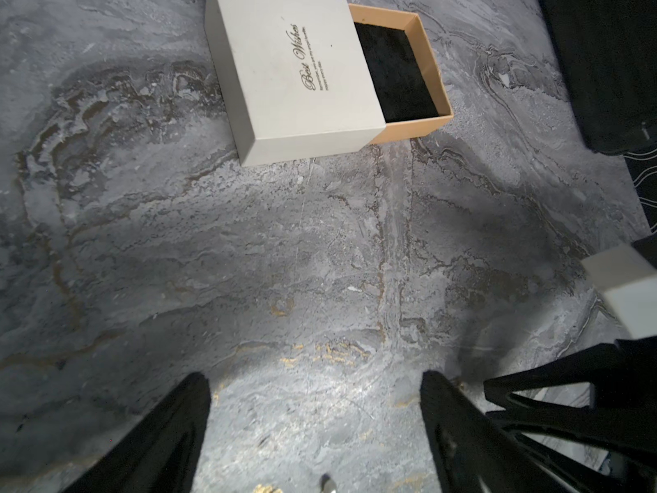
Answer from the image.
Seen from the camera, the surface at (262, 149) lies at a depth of 15.1 cm.
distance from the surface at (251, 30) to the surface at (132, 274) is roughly 13.6 cm
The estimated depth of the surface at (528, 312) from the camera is 28.5 cm.
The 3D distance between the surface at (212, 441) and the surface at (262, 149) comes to 14.5 cm.
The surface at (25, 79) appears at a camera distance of 12.2 cm.
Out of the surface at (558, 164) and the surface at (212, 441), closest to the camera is the surface at (212, 441).
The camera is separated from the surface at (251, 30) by 14.5 cm.
